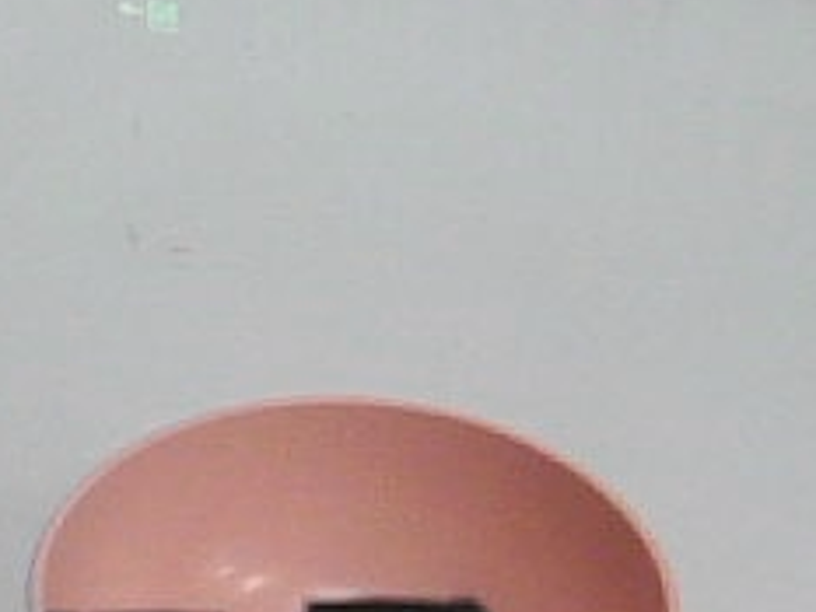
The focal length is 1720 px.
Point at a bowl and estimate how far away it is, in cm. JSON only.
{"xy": [253, 515], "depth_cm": 41.4}
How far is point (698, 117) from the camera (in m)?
0.72
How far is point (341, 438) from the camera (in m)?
0.42
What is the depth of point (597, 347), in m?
0.55
